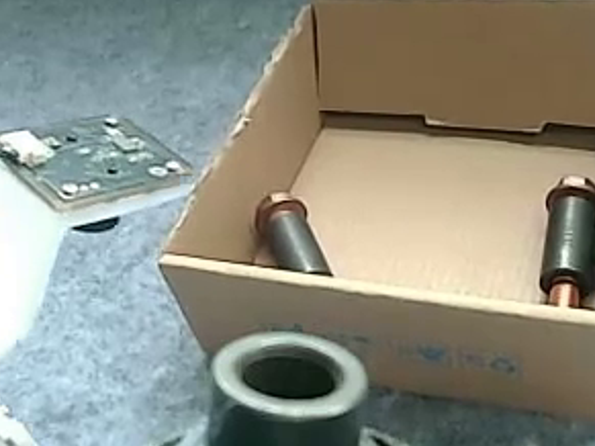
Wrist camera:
**Camera-to-pixel (248, 395) range, in centimeters?**
10.1

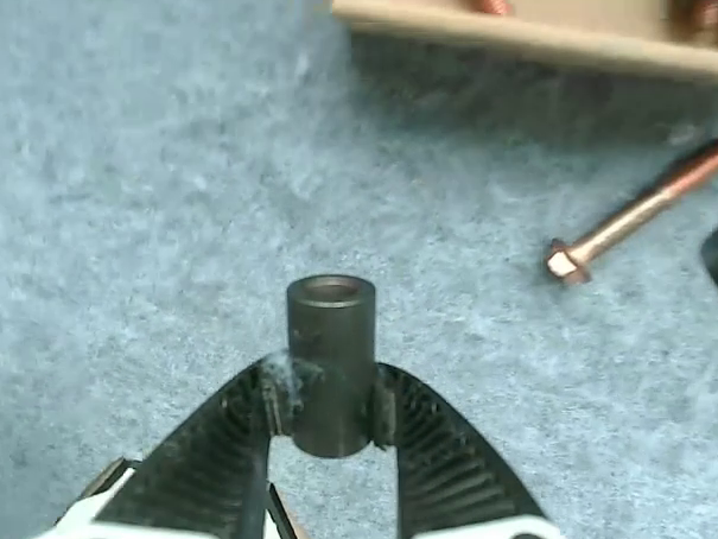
**Camera-to-cardboard box located at (506, 29) range, in centimeters?**
13.3

